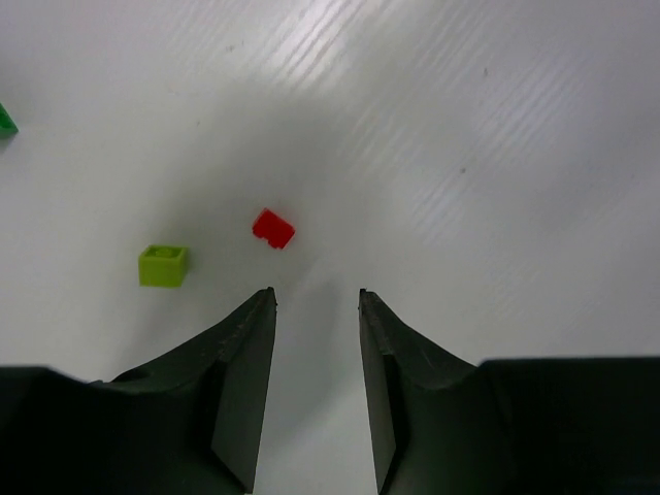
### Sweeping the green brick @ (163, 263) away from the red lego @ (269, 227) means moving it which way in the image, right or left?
left

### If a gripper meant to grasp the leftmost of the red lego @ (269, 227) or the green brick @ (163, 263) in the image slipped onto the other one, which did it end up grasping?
the red lego

